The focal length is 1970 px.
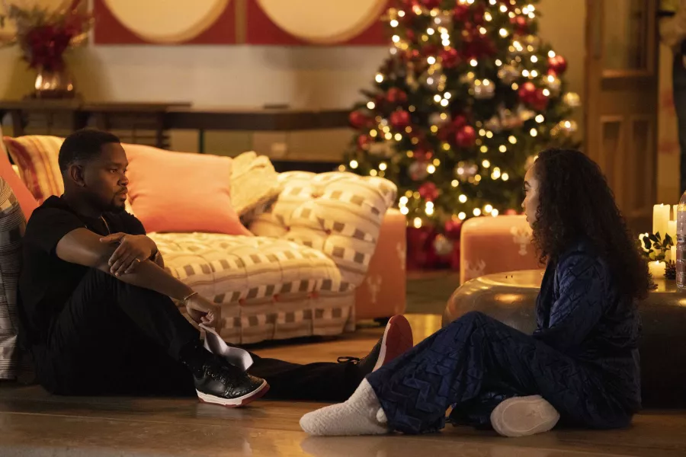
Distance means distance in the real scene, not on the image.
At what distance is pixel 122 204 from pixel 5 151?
1498 millimetres

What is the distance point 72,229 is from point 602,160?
24.7ft

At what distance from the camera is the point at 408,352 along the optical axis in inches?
184

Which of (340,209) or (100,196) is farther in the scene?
(340,209)

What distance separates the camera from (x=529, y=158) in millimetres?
11093

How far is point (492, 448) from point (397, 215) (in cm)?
384

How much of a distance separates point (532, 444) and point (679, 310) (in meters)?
1.07

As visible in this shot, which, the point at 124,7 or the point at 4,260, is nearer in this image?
the point at 4,260

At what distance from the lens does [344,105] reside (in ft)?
46.0

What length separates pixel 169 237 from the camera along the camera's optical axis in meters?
7.42

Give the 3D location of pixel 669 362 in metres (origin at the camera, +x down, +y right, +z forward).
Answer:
(0.37, 0.91, 5.48)

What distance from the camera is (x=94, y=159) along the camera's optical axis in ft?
18.4

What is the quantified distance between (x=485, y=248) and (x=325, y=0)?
612cm

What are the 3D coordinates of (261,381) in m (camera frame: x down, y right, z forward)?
(0.41, -0.22, 5.34)

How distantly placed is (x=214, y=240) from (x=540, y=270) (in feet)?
4.85

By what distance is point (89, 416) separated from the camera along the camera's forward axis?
5223 mm

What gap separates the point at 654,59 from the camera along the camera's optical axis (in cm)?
1325

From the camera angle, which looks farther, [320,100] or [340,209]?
[320,100]

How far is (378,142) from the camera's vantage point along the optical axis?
445 inches

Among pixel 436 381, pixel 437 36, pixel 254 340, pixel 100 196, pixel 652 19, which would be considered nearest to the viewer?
pixel 436 381

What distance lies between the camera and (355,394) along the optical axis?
4691 mm

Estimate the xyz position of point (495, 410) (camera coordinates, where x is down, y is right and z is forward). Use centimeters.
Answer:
(43, 36, 472)

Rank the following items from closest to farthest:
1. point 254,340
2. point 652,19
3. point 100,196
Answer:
point 100,196 → point 254,340 → point 652,19
